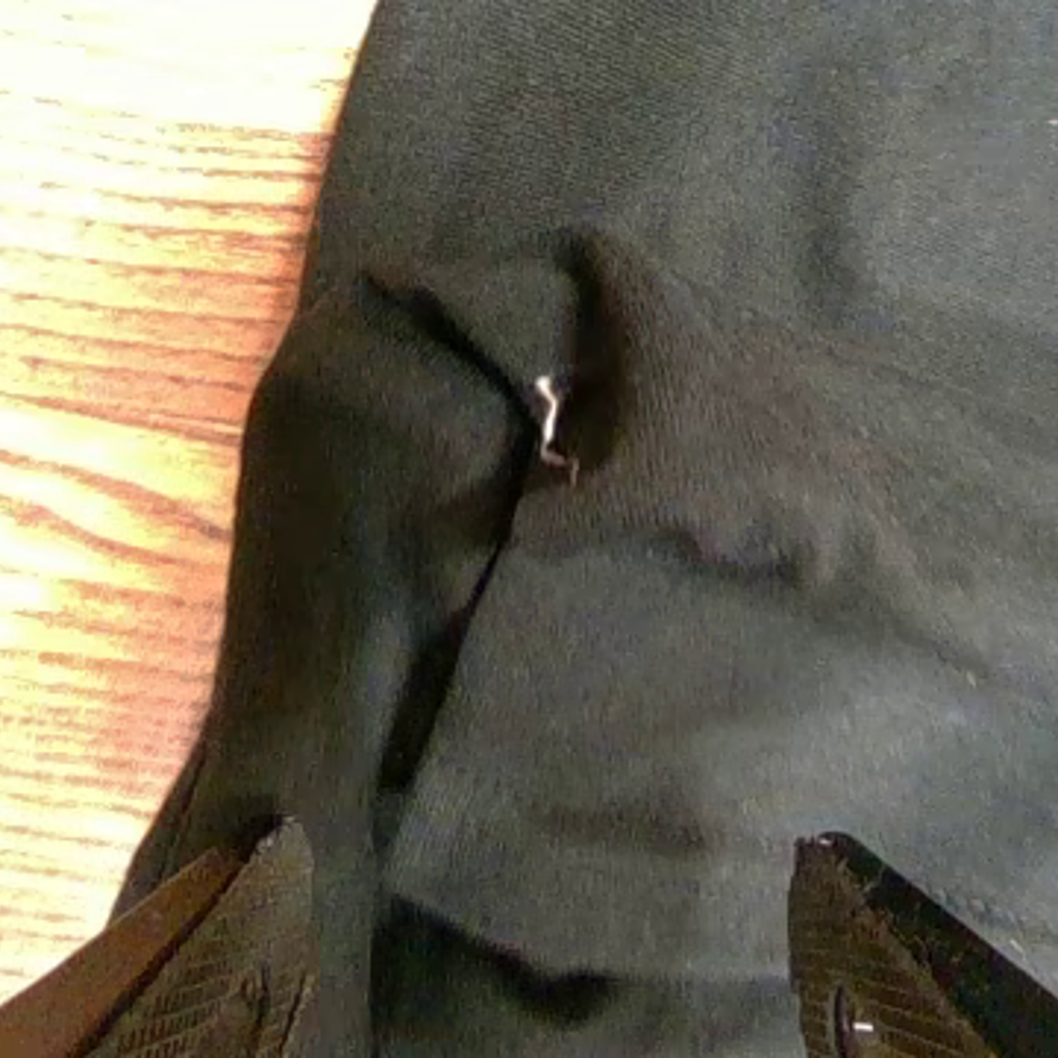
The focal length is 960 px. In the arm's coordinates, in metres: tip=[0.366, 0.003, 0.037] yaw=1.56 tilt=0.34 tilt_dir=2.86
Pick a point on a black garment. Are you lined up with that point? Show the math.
Black garment: at (988, 289)
Going straight down, the gripper lands at: (523, 727)
Offset right in the picture ~ 0.066 m
Offset up in the picture ~ 0.064 m
Picture right, in the arm's axes = (cos(yaw), sin(yaw)) = (cos(1.56), sin(1.56)) = (0.011, 1.000)
Picture up, in the arm's axes = (-sin(yaw), cos(yaw)) = (-1.000, 0.011)
Move = offset right * picture right + offset up * picture up = 0.066 * (0.011, 1.000) + 0.064 * (-1.000, 0.011) = (-0.063, 0.067) m
New position = tip + move = (0.366, 0.003) + (-0.063, 0.067) = (0.303, 0.070) m
Length of the move = sqrt((-0.063)**2 + 0.067**2) = 0.092 m
Lined up (within 0.02 m)? 0.092 >= 0.02, so no
